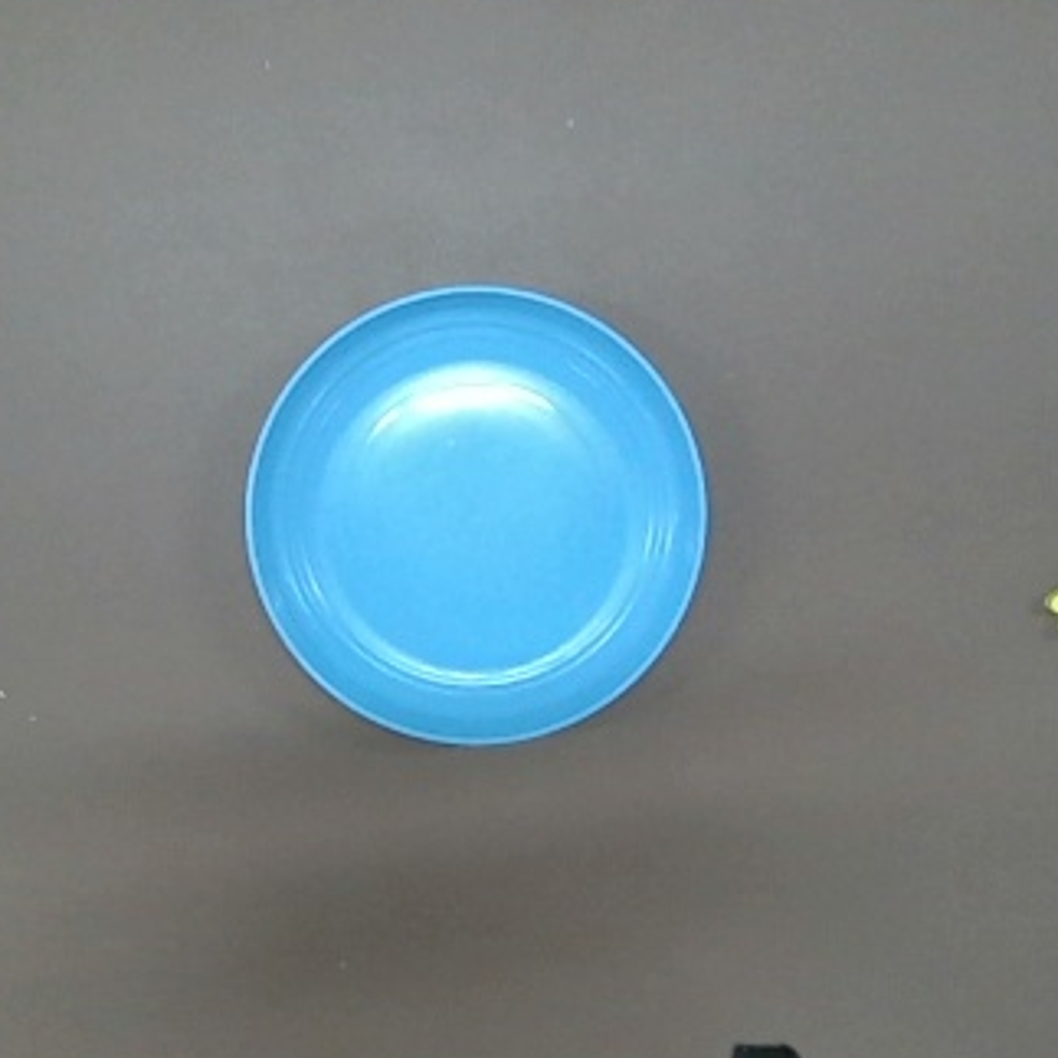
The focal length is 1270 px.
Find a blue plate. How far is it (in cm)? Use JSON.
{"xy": [476, 483], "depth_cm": 56.3}
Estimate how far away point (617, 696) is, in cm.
55.4
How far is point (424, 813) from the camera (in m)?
0.587
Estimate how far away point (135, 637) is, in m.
0.576
